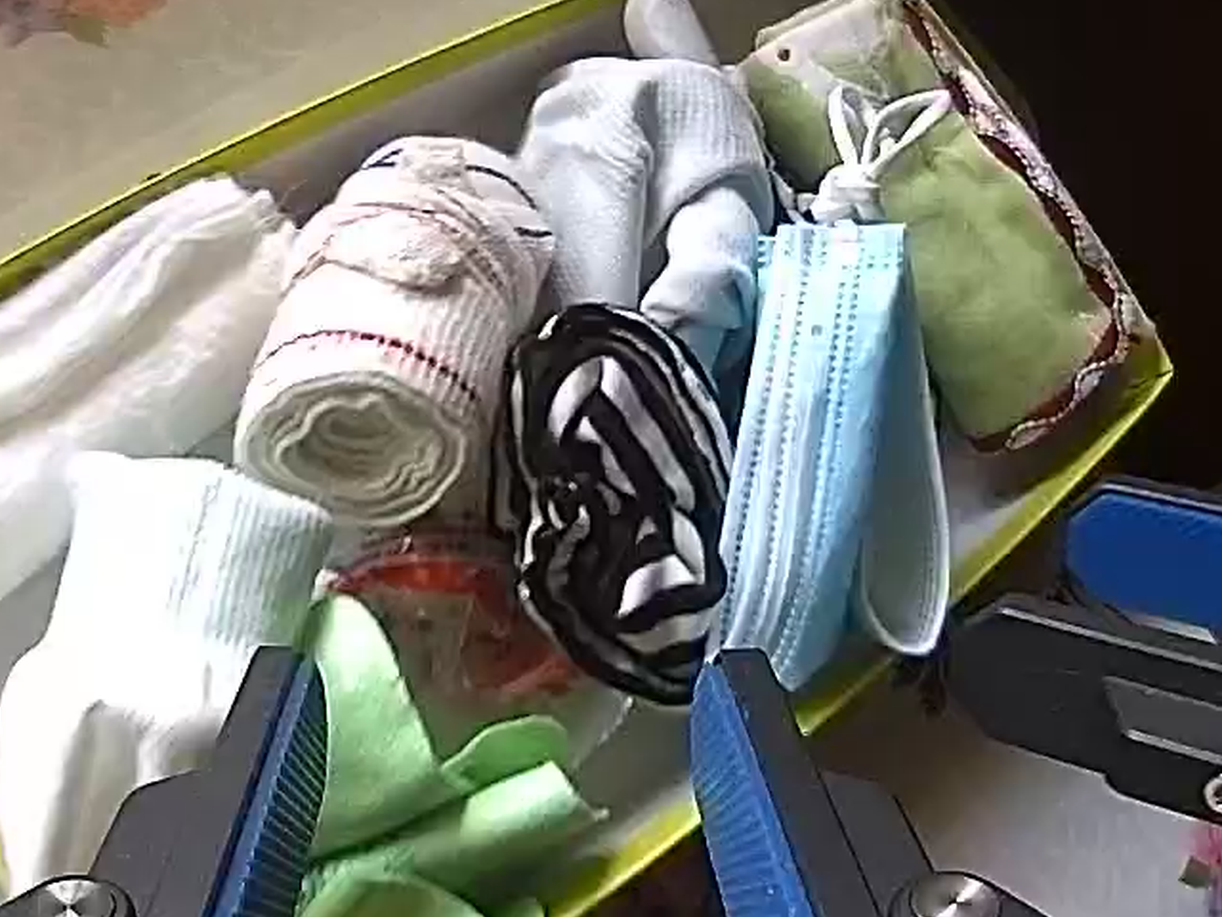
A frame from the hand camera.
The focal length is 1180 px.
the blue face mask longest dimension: 8.1 centimetres
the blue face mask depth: 20.2 centimetres
